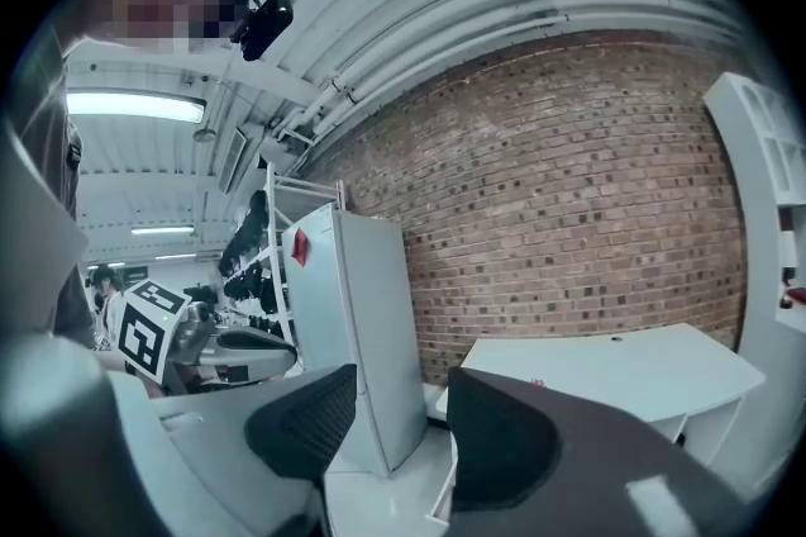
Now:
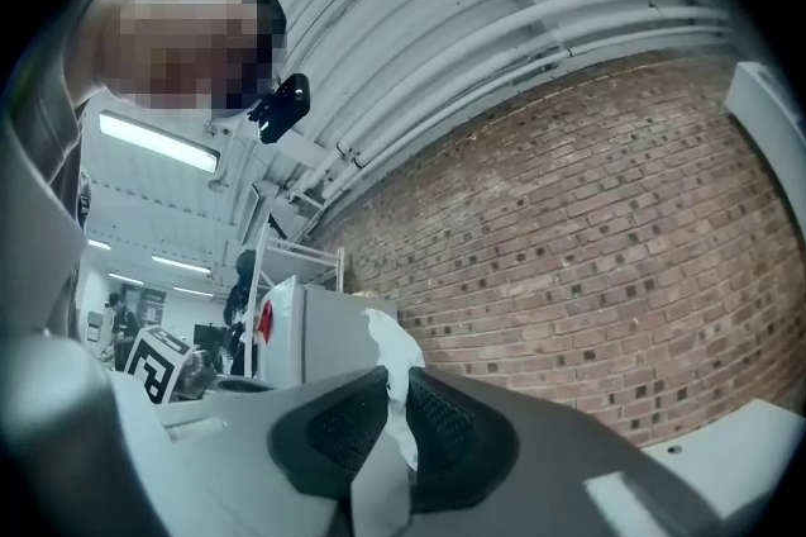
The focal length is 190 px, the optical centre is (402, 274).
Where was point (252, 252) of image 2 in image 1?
[262, 192]
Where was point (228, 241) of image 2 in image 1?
[208, 193]
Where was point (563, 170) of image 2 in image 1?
[542, 121]
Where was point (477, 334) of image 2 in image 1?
[467, 245]
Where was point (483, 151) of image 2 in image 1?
[475, 95]
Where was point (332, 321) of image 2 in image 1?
[360, 237]
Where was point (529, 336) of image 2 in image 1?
[506, 245]
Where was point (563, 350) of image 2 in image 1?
[530, 255]
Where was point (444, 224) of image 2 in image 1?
[439, 158]
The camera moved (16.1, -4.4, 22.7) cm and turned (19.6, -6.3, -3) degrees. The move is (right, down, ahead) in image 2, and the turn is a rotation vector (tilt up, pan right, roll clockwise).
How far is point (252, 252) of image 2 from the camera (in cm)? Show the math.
Same point in image 1: (262, 192)
Lens distortion: too large to triangulate
Estimated depth ≈ 96.5 cm
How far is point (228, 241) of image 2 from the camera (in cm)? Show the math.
Same point in image 1: (208, 193)
Lens distortion: too large to triangulate
Estimated depth ≈ 261.9 cm
